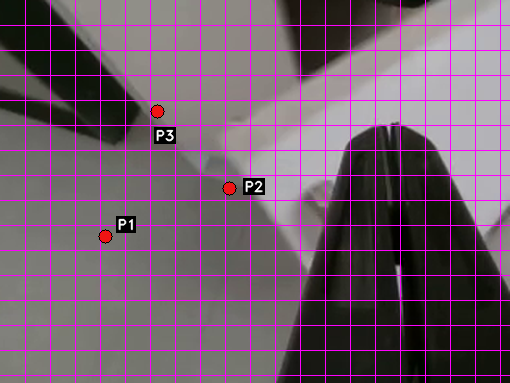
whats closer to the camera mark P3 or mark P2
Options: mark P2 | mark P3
mark P3
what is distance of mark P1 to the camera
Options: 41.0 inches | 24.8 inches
41.0 inches
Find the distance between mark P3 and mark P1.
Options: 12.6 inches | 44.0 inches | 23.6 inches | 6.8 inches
12.6 inches
